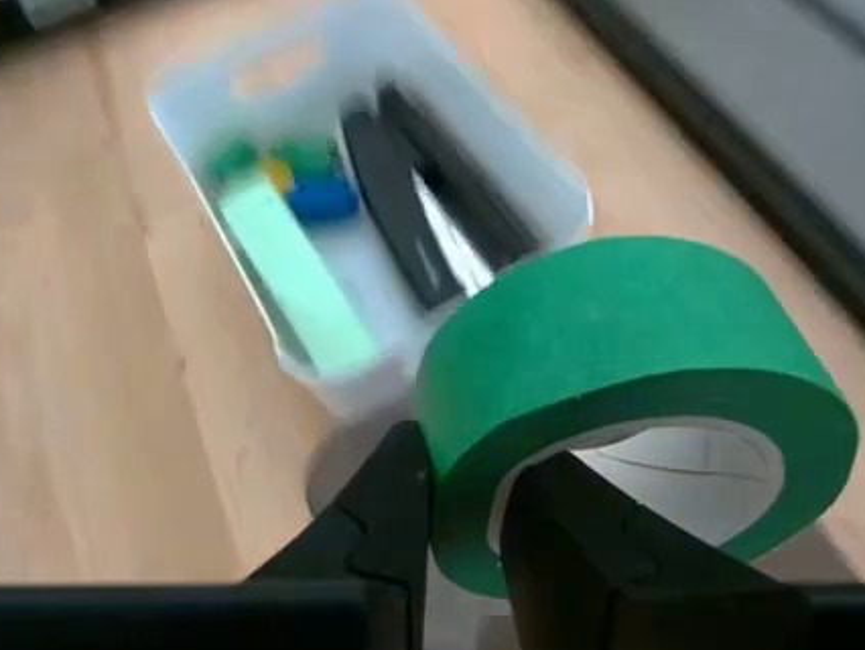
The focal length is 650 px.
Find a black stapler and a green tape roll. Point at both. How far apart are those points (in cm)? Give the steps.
Black stapler: pixel (433, 189), depth ≈ 33.6 cm
Green tape roll: pixel (634, 391), depth ≈ 7.9 cm
Offset across the image ≈ 8.1 cm
Depth offset = 33.6 - 7.9 = 25.7 cm
Total distance = sqrt(offset across the image^2 + depth offset^2) = sqrt(8.1^2 + 25.7^2) = 26.9 cm
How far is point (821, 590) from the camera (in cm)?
3.5
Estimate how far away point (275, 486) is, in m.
0.304
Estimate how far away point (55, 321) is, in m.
0.363
